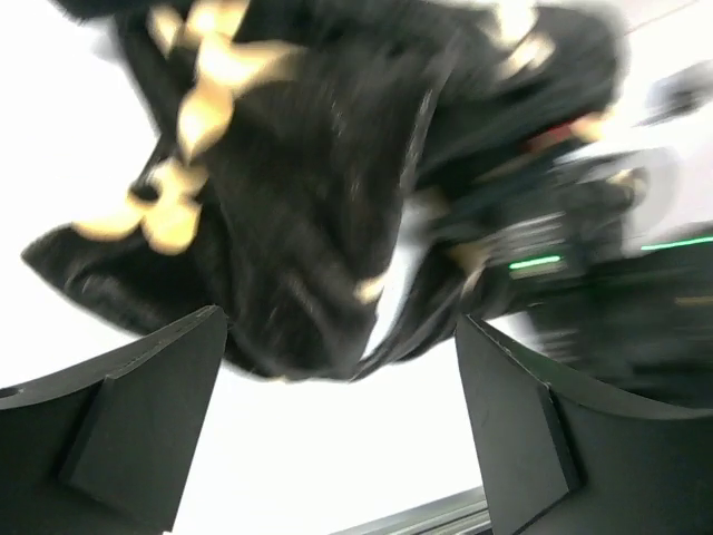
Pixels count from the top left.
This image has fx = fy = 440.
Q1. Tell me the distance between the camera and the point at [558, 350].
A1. About 226mm.

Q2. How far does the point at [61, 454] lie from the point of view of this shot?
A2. About 69mm.

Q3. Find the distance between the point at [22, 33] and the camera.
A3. About 301mm.

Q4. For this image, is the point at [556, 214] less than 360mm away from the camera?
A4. Yep.

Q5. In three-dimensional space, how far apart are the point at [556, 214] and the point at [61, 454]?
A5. About 226mm.

